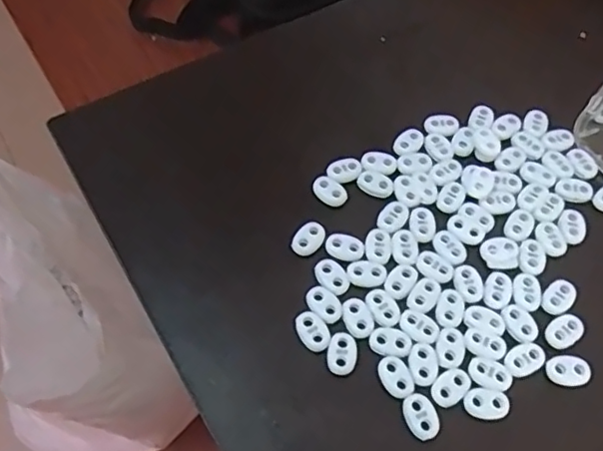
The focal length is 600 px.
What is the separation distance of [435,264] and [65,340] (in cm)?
37.9

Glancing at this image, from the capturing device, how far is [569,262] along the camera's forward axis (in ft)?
1.143

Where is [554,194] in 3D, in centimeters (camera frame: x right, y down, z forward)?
(15.8, -2.0, 37.2)

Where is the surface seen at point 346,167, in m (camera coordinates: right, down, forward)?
(0.029, -0.037, 0.377)

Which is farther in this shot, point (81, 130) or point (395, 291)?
point (81, 130)

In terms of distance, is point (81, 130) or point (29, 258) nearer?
point (81, 130)

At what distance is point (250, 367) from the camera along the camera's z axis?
315mm

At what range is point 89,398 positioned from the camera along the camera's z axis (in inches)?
18.44

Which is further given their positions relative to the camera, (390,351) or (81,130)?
(81,130)

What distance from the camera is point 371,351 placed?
0.318 metres

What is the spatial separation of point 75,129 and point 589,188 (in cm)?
32.7

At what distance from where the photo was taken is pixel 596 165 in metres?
0.384

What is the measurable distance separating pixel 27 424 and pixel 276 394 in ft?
2.201

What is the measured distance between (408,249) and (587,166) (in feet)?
0.447

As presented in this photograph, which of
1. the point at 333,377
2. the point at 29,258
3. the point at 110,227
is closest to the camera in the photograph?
the point at 333,377

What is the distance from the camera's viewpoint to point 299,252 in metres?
0.346

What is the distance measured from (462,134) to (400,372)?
168 millimetres

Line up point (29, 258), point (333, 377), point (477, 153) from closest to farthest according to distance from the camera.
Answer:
point (333, 377) < point (477, 153) < point (29, 258)

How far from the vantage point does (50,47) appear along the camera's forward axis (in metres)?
0.741

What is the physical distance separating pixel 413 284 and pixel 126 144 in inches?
7.61

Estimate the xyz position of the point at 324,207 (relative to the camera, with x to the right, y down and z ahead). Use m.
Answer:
(0.014, -0.011, 0.365)

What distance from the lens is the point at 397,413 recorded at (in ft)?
0.993

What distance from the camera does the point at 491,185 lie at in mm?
368
